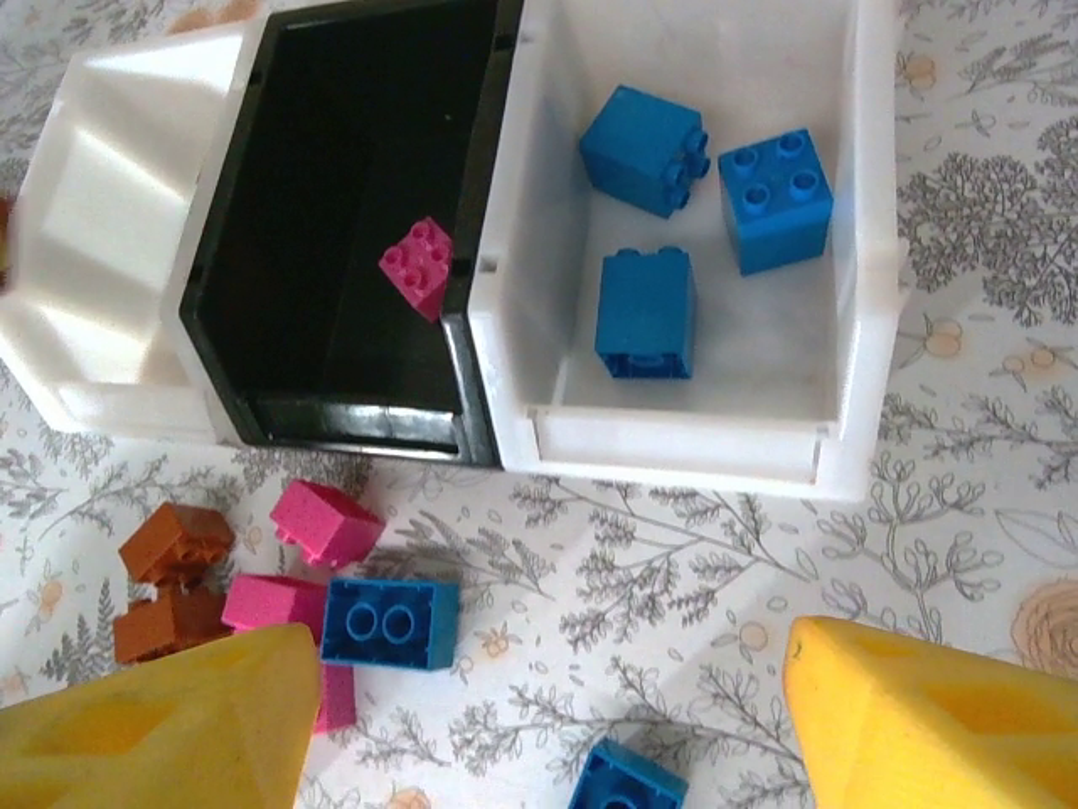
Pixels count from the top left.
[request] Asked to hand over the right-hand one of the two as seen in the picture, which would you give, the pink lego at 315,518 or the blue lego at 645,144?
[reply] the blue lego
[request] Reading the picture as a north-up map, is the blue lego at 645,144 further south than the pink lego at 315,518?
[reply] no
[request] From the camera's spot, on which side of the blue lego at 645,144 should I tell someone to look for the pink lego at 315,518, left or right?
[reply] left
